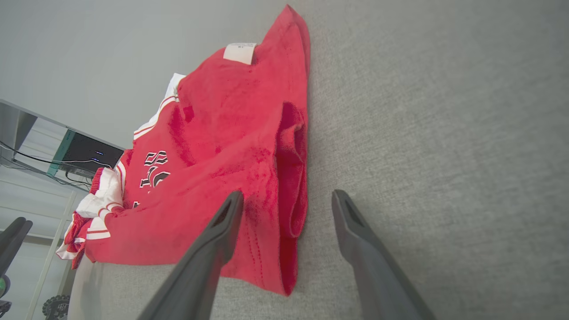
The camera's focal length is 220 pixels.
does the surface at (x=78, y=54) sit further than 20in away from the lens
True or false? True
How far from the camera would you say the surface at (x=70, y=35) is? 22.8in
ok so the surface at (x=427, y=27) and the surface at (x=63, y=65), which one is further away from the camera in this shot The surface at (x=63, y=65)
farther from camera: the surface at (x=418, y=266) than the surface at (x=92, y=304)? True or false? False
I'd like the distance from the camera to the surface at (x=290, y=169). 4.8in
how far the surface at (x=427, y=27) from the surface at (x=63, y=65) 38.5in
